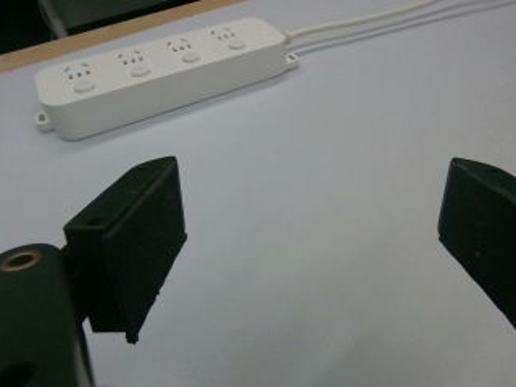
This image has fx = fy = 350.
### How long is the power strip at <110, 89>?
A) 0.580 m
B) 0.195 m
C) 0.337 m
B)

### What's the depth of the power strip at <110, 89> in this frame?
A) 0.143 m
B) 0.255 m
B)

